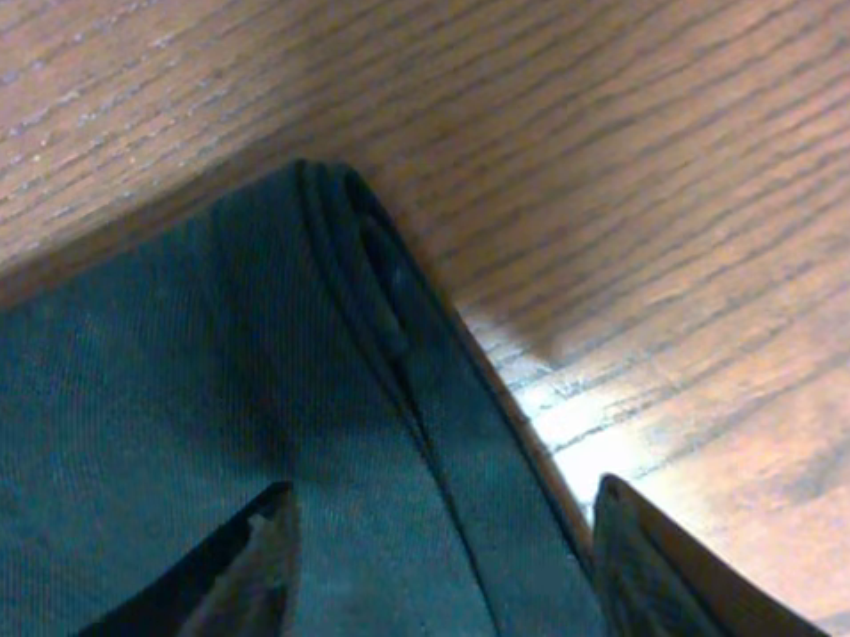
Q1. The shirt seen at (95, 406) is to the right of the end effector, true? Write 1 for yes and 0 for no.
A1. 0

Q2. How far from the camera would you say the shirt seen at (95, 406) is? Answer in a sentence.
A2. From the look of it, the shirt seen at (95, 406) is 0.111 m from the camera.

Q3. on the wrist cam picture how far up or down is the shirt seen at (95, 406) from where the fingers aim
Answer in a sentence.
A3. Aligning the fingers with the shirt seen at (95, 406), as seen in the wrist camera, takes a vertical move of 0.009 m up.

